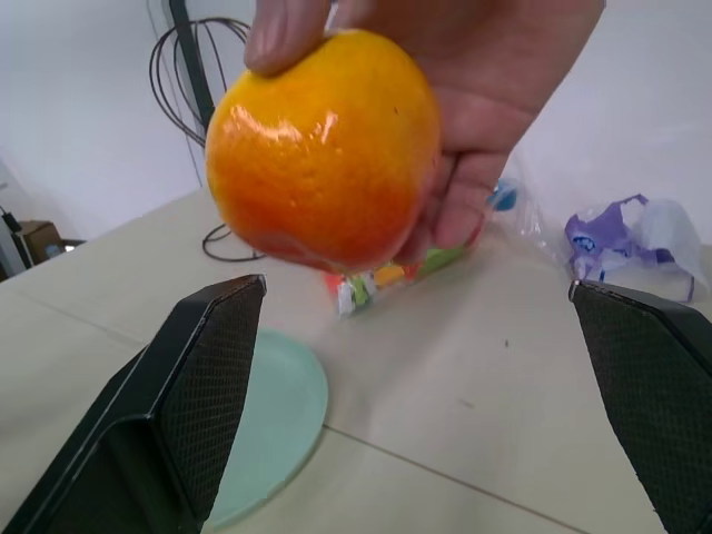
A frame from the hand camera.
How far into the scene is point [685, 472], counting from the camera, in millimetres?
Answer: 66 mm
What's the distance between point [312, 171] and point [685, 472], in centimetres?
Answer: 8.7 cm
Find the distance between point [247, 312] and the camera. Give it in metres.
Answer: 0.090 m
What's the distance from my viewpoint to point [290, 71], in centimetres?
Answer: 9.7 cm
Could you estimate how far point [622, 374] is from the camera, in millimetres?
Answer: 83 mm
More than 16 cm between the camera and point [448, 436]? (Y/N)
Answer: Y
